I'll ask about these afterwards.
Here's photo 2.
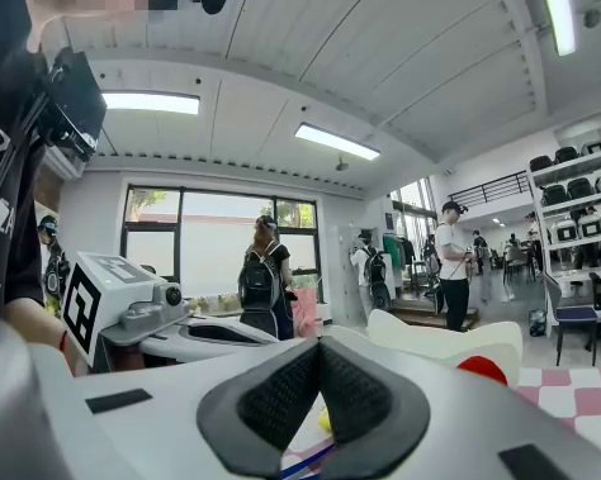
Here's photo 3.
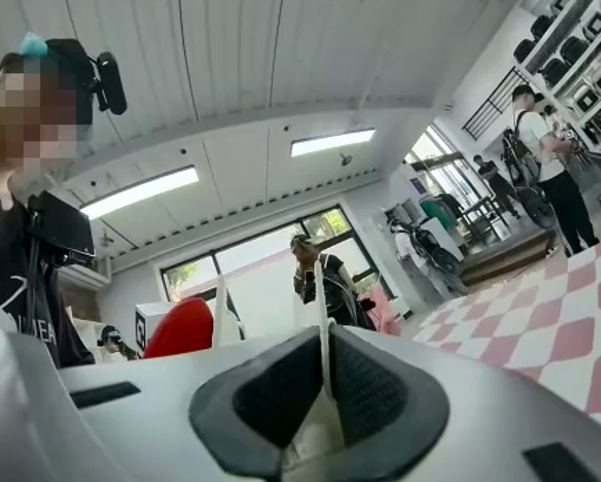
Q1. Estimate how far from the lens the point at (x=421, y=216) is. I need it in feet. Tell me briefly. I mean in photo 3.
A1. Approximately 12.0 feet.

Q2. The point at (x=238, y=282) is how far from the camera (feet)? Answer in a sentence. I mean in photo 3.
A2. It's about 10.9 feet away.

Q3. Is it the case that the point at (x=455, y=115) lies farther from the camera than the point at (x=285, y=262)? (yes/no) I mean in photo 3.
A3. Yes

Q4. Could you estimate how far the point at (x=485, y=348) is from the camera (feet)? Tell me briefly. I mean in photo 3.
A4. 0.9 feet.

